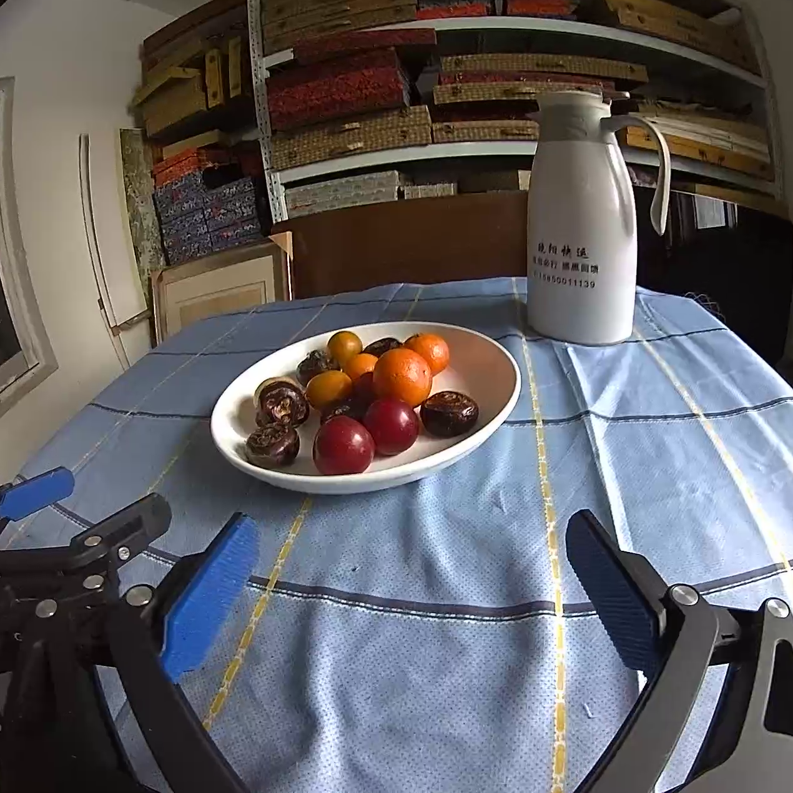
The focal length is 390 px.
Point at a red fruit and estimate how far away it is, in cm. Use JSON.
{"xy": [392, 422], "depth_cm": 25.4}
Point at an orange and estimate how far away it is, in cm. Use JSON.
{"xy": [403, 374], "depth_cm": 29.3}
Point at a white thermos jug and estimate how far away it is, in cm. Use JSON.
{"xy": [579, 221], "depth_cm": 34.6}
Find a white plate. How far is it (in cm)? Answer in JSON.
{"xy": [482, 368], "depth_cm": 34.3}
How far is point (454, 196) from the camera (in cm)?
107.0
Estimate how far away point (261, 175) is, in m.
1.158
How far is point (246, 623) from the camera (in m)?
0.169
